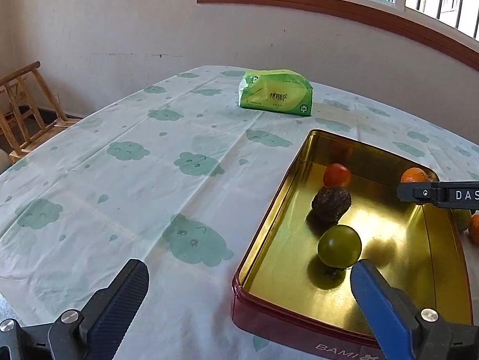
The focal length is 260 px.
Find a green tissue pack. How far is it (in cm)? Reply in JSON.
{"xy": [280, 90], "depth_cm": 43.7}
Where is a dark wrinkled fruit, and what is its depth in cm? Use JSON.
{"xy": [331, 204], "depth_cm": 23.2}
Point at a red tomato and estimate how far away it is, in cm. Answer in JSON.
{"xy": [335, 175], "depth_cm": 27.3}
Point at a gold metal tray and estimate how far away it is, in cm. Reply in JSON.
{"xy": [412, 243], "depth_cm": 23.3}
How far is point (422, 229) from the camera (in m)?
0.251
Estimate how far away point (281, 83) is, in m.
0.434
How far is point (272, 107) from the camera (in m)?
0.447
